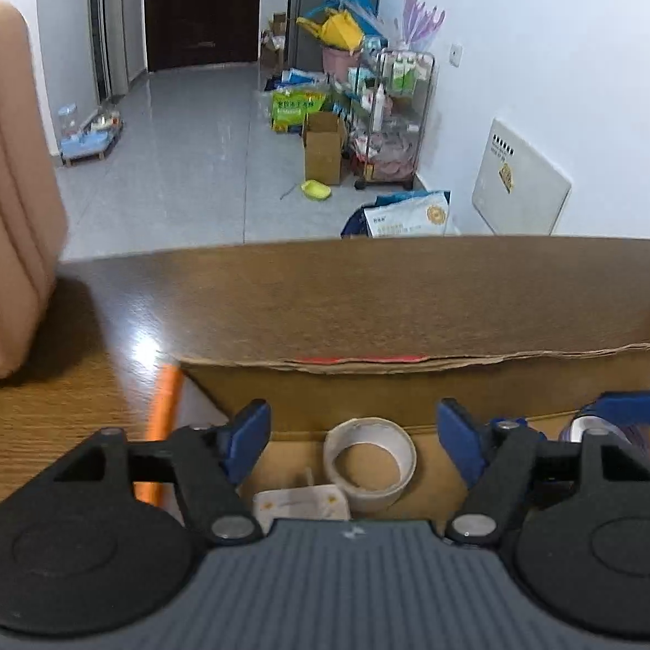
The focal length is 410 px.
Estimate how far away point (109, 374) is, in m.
0.230
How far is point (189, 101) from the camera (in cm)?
278.7
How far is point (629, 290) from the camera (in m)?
0.354
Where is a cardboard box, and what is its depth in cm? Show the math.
Pixel: (322, 132)
Edges: (304, 148), (342, 148)
Size in the image = 342 - 304 = 38 px
True size ~ 17.1 cm
Depth = focal length * true size / size in the image = 410 * 17.1 / 38 = 184.5 cm
